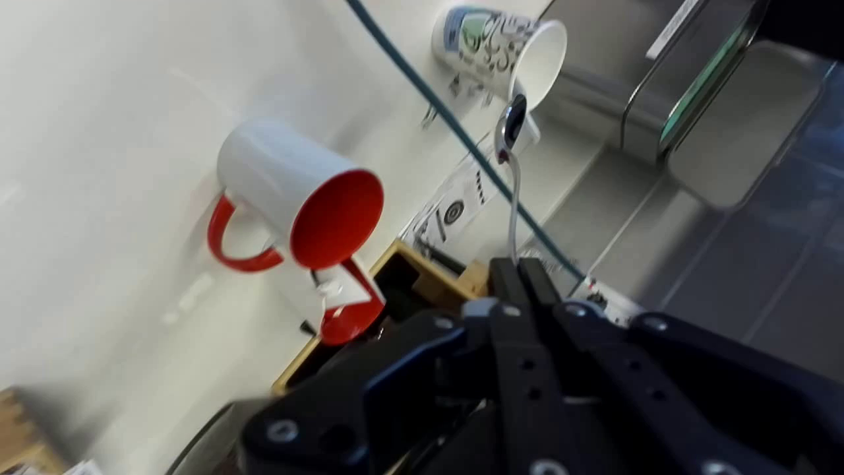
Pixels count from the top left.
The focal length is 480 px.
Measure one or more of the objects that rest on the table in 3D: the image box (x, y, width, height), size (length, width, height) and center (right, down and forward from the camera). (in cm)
white and red mug: [207, 119, 177, 153], [12.2, 8.2, 10.8], [-11.2, -2.7, 39.6] cm

